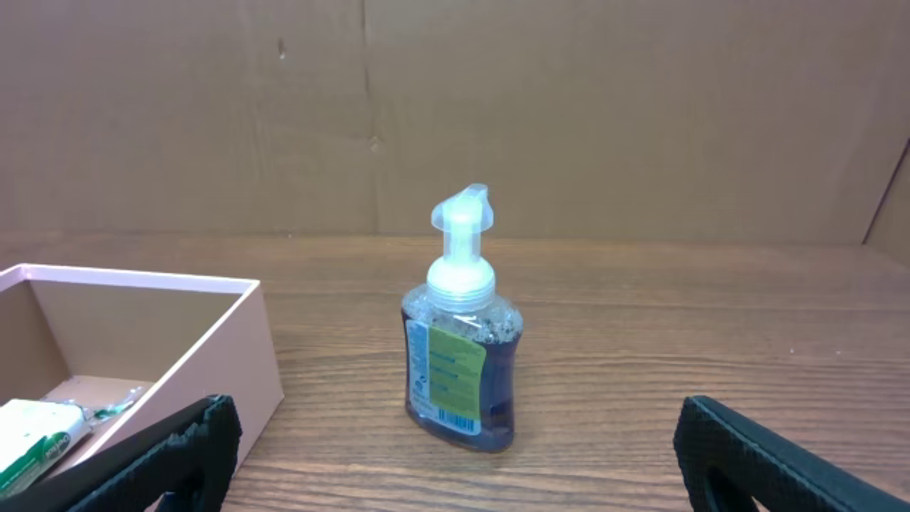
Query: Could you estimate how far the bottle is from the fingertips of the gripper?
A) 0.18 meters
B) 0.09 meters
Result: A) 0.18 meters
